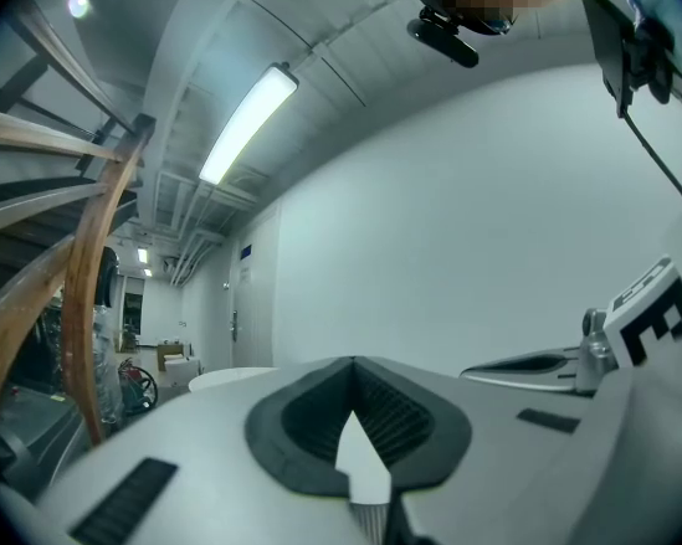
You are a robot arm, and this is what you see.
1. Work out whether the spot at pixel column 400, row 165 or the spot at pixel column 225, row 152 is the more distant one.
spot at pixel column 225, row 152
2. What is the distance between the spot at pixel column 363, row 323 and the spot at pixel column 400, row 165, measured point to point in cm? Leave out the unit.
80.3
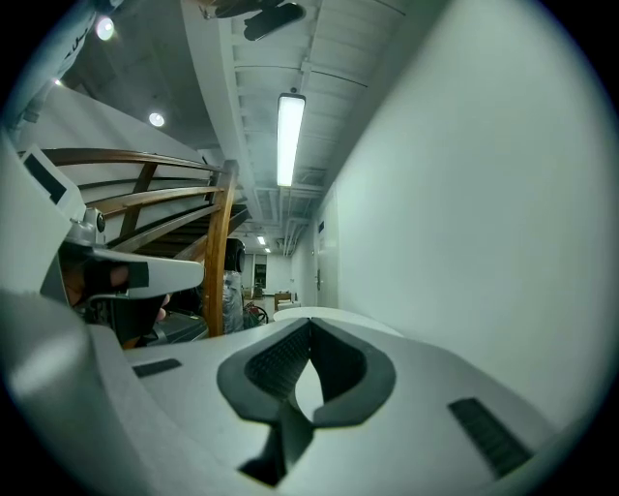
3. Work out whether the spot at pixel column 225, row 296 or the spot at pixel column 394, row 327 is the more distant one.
spot at pixel column 225, row 296
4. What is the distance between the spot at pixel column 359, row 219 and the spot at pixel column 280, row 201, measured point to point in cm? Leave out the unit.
152.2
